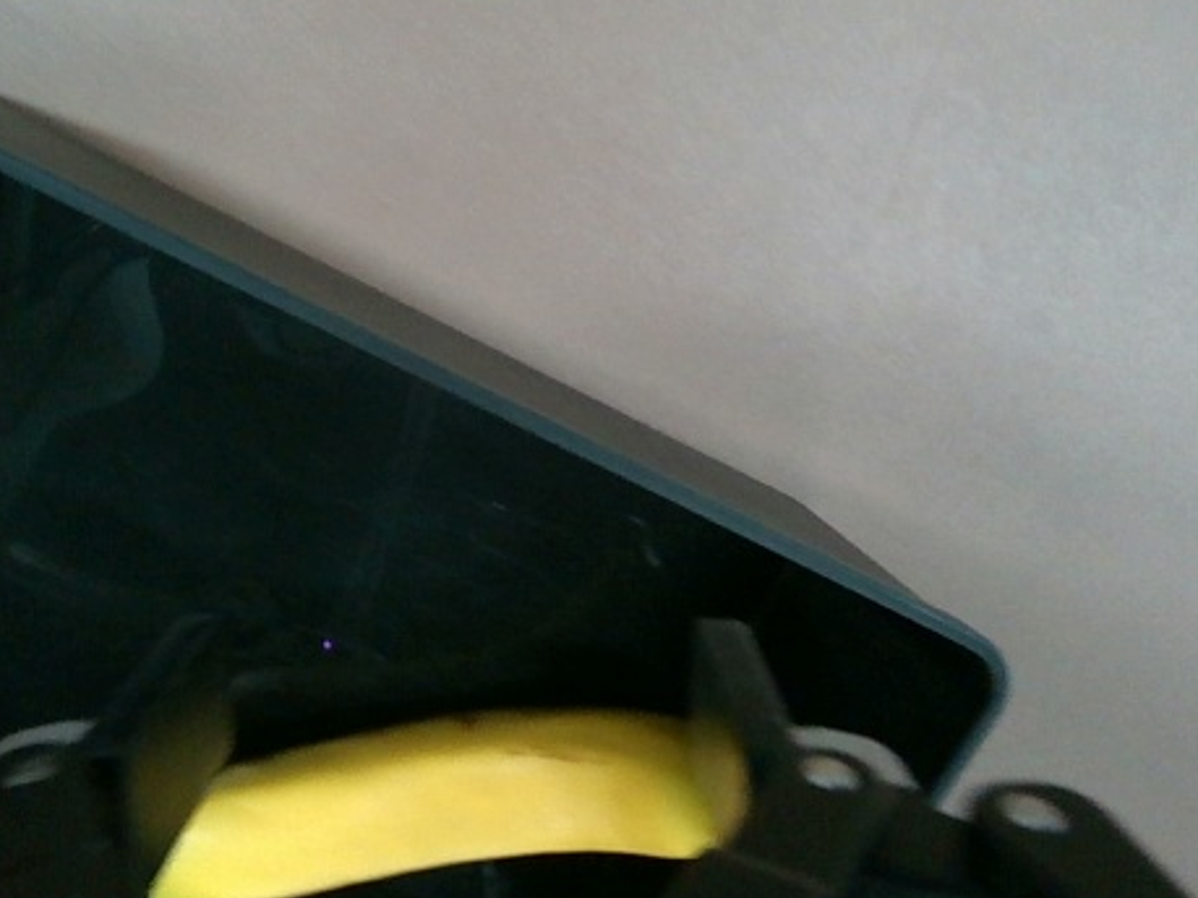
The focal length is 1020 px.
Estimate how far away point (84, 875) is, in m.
0.087
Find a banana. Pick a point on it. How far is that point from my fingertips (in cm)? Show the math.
Where the fingertips would meet: at (458, 699), depth: about 16.4 cm
Banana: at (499, 781), depth: about 28.1 cm
Ahead = object depth - fingertip depth = 28.1 - 16.4 = 11.7 cm
Right of the fingertips: about 0.4 cm
Down from the fingertips: about 6.8 cm
Straight-line distance = sqrt(ahead^2 + right^2 + down^2) = sqrt(11.7^2 + 0.4^2 + 6.8^2) = 13.5 cm
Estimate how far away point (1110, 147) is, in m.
0.305
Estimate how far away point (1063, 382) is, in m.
0.318
